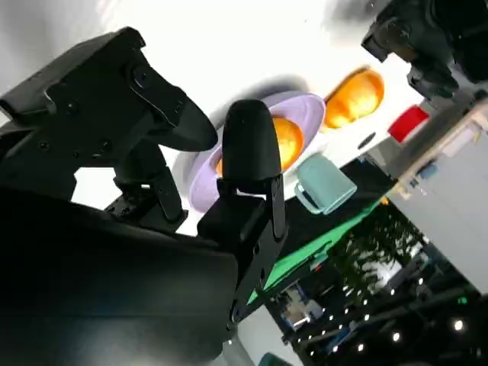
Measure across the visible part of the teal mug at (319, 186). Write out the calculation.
Actual size ≈ 9.5 cm
Opposite edges: (302, 204), (338, 168)
Size in the image = √((338 − 302)² + (204 − 168)²) = 51 px
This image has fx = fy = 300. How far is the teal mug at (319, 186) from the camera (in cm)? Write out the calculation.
Depth = focal length × actual size ÷ size in the image = 300 × 9.5 ÷ 51 = 55.9 cm
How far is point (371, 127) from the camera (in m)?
0.666
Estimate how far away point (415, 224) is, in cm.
263.5
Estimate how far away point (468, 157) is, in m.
2.084
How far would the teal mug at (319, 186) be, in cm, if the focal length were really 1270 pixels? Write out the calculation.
Depth = focal length × actual size ÷ size in the image = 1270 × 9.5 ÷ 51 = 236.6 cm
